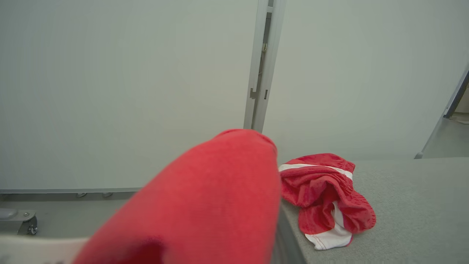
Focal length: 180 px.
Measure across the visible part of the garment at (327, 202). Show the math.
True size ≈ 18.2 cm
Edges: (308, 155), (345, 245)
Size in pixels = sqrt((345 - 308)^2 + (245 - 155)^2) = 97 px
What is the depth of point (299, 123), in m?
0.699
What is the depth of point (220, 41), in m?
0.539
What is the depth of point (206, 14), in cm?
50.3
